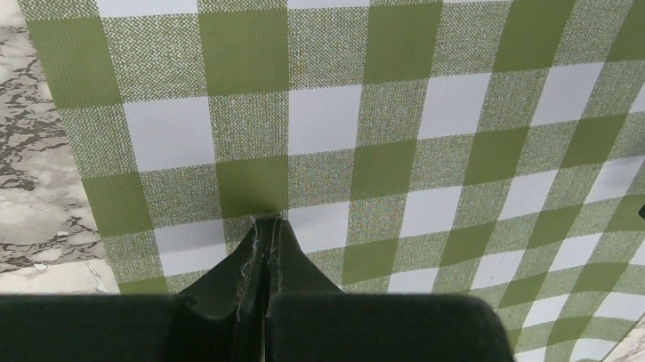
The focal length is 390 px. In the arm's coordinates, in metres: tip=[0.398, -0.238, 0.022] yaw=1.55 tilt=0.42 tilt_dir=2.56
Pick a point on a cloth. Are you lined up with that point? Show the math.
Cloth: pixel (411, 103)
Spot straight below the gripper: (271, 224)
Offset right in the picture ≈ 0.051 m
Offset up in the picture ≈ 0.046 m
Picture right, in the arm's axes = (cos(yaw), sin(yaw)) = (cos(1.55), sin(1.55)) = (0.021, 1.000)
Picture up, in the arm's axes = (-sin(yaw), cos(yaw)) = (-1.000, 0.021)
Move = offset right × picture right + offset up × picture up = 0.051 × (0.021, 1.000) + 0.046 × (-1.000, 0.021) = (-0.045, 0.052) m
New position = tip + move = (0.398, -0.238) + (-0.045, 0.052) = (0.353, -0.186) m
Length of the move = √((-0.045)² + 0.052²) = 0.069 m
Lined up (within 0.02 m)? 0.069 ≥ 0.02, so no
